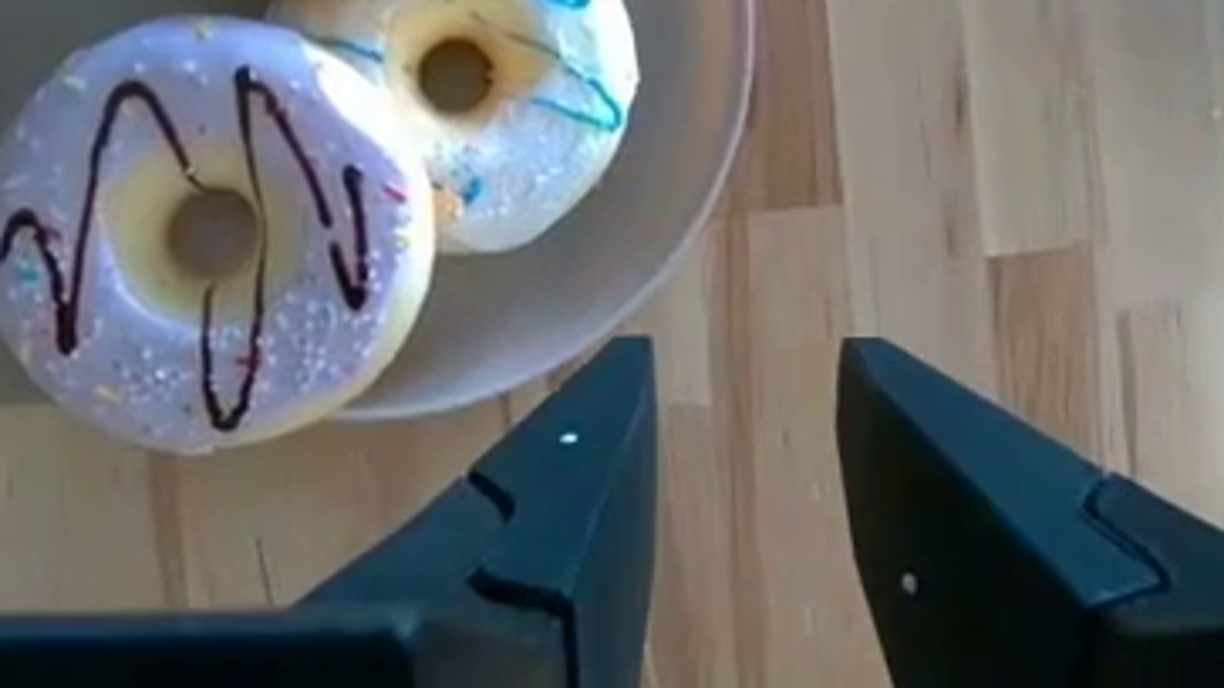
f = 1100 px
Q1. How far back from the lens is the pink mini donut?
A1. approximately 21.1 cm

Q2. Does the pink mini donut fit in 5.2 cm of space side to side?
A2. nope

